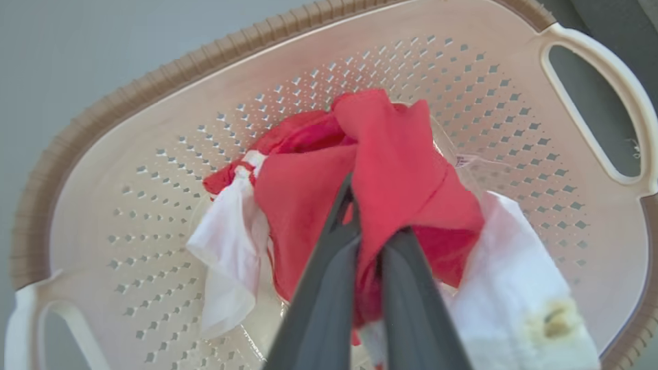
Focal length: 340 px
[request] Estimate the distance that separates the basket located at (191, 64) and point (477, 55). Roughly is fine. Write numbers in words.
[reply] Seventeen centimetres
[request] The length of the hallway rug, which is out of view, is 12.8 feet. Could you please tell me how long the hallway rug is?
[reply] The hallway rug is 12.8 feet long.
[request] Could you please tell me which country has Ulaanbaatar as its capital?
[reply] Mongolia
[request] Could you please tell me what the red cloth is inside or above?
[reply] A laundry-style basket
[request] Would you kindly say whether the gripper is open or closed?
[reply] The gripper looks mostly closed, with its jaws pinching the red cloth.
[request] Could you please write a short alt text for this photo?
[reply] A gripper holds red fabric over a pale basket with perforated sides, with white fabric nearby.
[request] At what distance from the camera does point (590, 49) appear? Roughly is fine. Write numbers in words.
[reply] Fifteen centimetres
